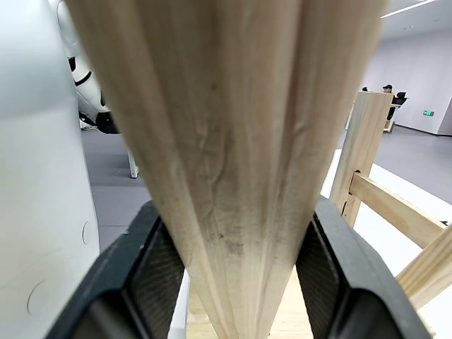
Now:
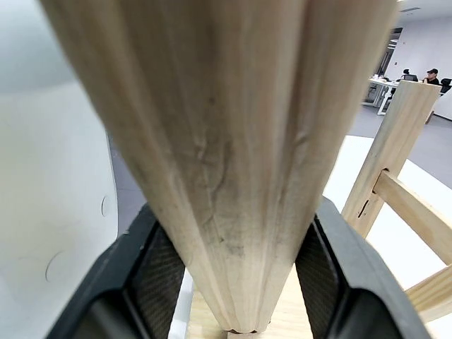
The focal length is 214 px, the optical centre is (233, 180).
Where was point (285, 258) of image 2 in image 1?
on the gripper
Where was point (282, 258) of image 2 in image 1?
on the gripper
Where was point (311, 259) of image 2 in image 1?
on the gripper
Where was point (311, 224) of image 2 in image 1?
on the gripper
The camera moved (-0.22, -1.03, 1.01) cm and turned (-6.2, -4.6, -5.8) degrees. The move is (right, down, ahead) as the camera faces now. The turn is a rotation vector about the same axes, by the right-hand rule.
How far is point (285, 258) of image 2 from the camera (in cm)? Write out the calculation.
Match in image 1: it moves with the camera, so can't triangulate
Estimated depth ≈ 7.1 cm
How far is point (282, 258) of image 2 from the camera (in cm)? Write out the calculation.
Match in image 1: it moves with the camera, so can't triangulate
Estimated depth ≈ 7.1 cm
